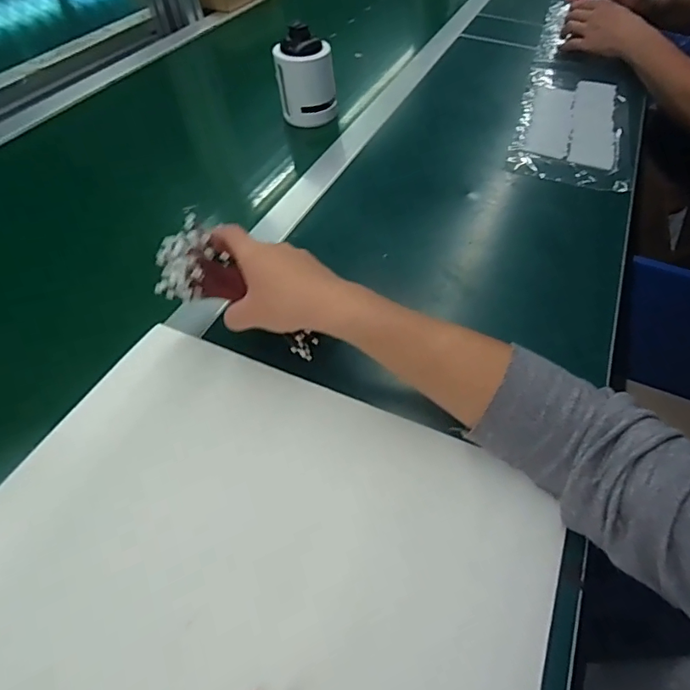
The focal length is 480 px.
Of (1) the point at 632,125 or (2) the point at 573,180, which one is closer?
(2) the point at 573,180

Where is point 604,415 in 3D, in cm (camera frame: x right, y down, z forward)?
(16.7, 4.4, 29.6)

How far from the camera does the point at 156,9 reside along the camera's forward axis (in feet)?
2.92

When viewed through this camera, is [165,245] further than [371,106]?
No

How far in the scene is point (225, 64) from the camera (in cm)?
98.6

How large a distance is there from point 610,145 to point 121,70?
76.6 cm

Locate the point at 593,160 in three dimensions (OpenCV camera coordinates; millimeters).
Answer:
(328, -242, 574)

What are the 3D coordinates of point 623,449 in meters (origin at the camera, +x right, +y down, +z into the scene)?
(0.166, 0.061, 0.276)

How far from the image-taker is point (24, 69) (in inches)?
32.49

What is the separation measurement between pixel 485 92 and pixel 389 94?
153 mm

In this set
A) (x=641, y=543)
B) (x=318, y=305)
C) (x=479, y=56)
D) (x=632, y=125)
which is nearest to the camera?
(x=641, y=543)

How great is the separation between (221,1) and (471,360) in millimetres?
937

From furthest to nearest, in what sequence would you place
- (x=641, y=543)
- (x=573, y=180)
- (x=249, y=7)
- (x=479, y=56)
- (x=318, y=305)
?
1. (x=249, y=7)
2. (x=479, y=56)
3. (x=573, y=180)
4. (x=318, y=305)
5. (x=641, y=543)

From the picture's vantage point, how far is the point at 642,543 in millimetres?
259

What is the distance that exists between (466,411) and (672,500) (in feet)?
0.46

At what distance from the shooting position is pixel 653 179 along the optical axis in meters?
0.76

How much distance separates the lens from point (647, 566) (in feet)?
0.86

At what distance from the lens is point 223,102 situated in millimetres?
1027

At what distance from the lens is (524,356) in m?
0.33

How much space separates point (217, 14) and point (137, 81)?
0.815 ft

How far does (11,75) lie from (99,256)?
33.6 centimetres

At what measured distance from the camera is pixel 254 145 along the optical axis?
3.710ft
